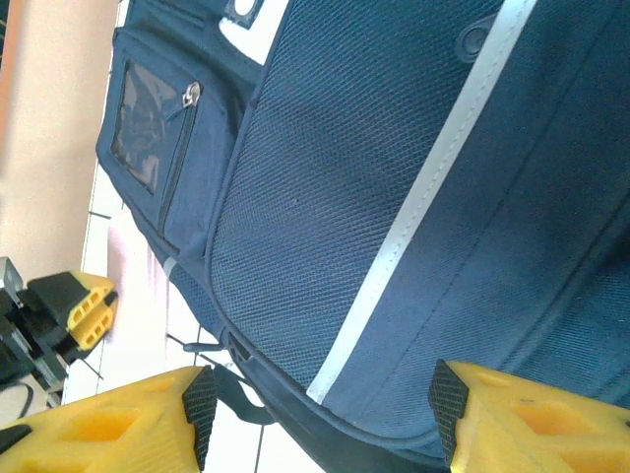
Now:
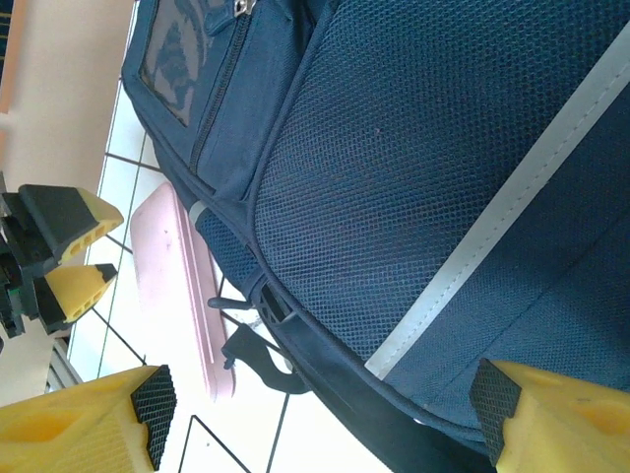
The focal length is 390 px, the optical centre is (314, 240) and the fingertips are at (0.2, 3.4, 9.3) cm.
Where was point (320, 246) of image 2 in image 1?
[263, 295]
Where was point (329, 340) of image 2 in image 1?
[277, 374]
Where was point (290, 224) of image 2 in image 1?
[239, 277]
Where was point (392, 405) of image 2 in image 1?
[331, 425]
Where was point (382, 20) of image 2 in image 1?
[290, 115]
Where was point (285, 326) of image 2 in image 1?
[251, 364]
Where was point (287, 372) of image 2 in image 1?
[260, 406]
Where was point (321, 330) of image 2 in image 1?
[271, 366]
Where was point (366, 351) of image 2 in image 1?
[307, 380]
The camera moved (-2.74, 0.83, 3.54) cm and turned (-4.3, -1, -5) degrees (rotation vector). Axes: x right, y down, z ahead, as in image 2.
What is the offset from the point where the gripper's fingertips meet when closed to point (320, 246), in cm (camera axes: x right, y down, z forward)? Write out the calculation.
Match in image 1: (263, 295)
Lens distortion: small
Without the rotation = (263, 295) rotated by (4.3, 1, 5) degrees = (267, 261)
Disparity in x = 267 - 320 = -53 px
Pixels from centre = 267 - 314 = -47 px
Depth = (focal length * move right - pixels from centre * move ahead) / disparity = (390 * (-2.74) - (-47) * 3.54) / (-53) = (-1068.6 - (-166.38)) / (-53) = -902.22 / (-53) = 17.0 cm
Right of the camera = (x - centre x) * depth / focal length = (320 - 314) * 17.0 / 390 = 0.3 cm
Down from the camera = (y - centre y) * depth / focal length = (246 - 240) * 17.0 / 390 = 0.3 cm
Offset = (right, down, depth) - fingertips = (0.3, 0.3, 17.0) - (0.2, 3.4, 9.3) = (0.1, -3.1, 7.7) cm
Would the fingertips close on that exact spot? no
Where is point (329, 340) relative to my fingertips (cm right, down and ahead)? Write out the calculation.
Match in image 1: (277, 374)
Lens distortion: small
Without the rotation = (277, 374) rotated by (4.3, 1, 5) degrees = (275, 339)
Disparity in x = 275 - 329 = -54 px
Pixels from centre = 275 - 314 = -39 px
Depth = (focal length * move right - pixels from centre * move ahead) / disparity = (390 * (-2.74) - (-39) * 3.54) / (-54) = (-1068.6 - (-138.06)) / (-54) = -930.54 / (-54) = 17.2 cm
Right of the camera = (x - centre x) * depth / focal length = (329 - 314) * 17.2 / 390 = 0.7 cm
Down from the camera = (y - centre y) * depth / focal length = (340 - 240) * 17.2 / 390 = 4.4 cm
Offset = (right, down, depth) - fingertips = (0.7, 4.4, 17.2) - (0.2, 3.4, 9.3) = (0.5, 1.0, 7.9) cm
Would the fingertips close on that exact spot? no
